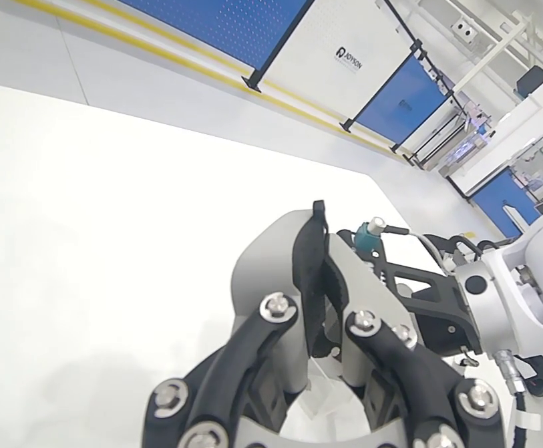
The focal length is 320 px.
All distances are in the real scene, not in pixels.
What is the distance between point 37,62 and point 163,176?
1.41m

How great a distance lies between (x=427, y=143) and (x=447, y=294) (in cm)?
521.2

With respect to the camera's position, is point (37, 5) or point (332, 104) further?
point (332, 104)

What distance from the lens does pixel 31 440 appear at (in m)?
0.17

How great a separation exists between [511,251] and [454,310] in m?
0.08

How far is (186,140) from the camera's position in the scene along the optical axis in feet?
1.42

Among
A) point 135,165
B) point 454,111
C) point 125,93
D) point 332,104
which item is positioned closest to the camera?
point 135,165

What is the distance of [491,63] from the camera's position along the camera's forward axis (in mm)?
4737

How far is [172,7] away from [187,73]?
349 millimetres

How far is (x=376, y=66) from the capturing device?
9.674 ft

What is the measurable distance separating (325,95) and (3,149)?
9.970 feet

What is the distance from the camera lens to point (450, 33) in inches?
181.49

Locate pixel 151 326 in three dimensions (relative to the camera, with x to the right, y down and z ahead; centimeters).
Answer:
(-8.9, 7.6, 24.7)

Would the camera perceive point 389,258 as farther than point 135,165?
Yes

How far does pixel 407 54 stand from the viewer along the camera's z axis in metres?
3.01

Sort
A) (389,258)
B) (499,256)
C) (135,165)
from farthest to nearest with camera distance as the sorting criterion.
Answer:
(389,258)
(135,165)
(499,256)

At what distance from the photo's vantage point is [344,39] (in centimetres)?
254.8

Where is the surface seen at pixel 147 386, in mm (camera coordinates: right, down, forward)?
(-82, 107, 218)

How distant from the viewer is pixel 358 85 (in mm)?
3048

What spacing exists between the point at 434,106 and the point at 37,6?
4023mm

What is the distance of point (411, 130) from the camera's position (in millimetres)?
4174

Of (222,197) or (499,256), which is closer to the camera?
(499,256)

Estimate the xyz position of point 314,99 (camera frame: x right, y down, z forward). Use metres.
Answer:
(0.403, -1.159, 2.974)
